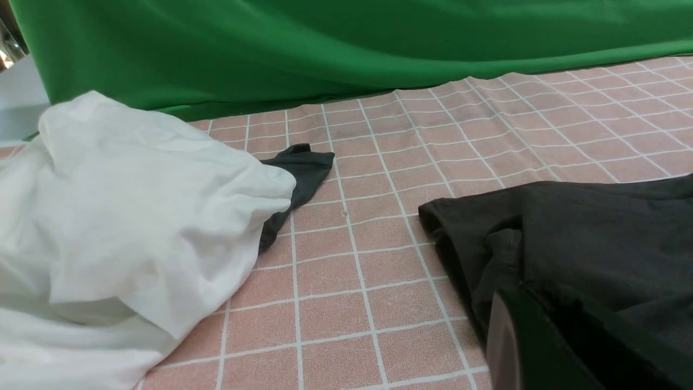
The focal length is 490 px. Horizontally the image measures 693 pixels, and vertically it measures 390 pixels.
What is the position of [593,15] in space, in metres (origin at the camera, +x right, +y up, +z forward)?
(0.314, 0.238, 0.631)

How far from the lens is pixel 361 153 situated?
51.4 cm

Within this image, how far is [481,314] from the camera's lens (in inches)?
12.07

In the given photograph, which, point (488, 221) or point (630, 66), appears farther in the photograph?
point (630, 66)

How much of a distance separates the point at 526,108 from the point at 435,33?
151mm

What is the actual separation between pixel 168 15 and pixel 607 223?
502mm

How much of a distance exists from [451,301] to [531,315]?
23.6 cm

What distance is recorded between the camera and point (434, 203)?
1.320 ft

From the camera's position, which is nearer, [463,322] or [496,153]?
[463,322]

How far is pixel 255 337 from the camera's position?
12.43 inches

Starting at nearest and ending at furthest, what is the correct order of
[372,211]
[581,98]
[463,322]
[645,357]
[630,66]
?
1. [645,357]
2. [463,322]
3. [372,211]
4. [581,98]
5. [630,66]

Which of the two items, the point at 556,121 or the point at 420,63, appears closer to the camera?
the point at 556,121

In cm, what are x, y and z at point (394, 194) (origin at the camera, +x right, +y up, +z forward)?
(4.3, 0.6, 44.3)

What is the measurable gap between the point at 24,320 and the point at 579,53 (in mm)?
672

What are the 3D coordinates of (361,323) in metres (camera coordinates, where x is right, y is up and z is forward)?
(0.009, -0.080, 0.319)

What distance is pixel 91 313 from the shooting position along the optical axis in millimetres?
300

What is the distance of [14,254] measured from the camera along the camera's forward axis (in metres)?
0.283

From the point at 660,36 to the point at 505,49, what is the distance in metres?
0.214

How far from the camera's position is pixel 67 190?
0.294m

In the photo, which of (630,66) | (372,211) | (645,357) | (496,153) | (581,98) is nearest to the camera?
(645,357)

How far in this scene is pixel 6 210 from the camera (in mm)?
296

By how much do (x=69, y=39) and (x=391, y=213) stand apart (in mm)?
447

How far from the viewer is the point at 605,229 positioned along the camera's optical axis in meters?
0.320
